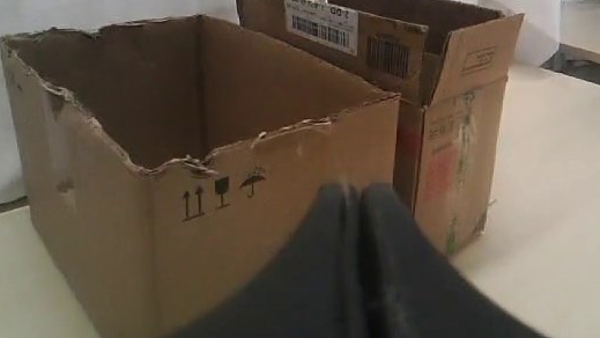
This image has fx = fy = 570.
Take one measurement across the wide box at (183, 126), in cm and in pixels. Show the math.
True size ≈ 32.3 cm
Edges: (32, 217), (306, 53)
Size in the image = √((306 − 32)² + (217 − 53)²) = 319 px
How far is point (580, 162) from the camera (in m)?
0.821
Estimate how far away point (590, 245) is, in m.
0.622
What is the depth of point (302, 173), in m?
0.404
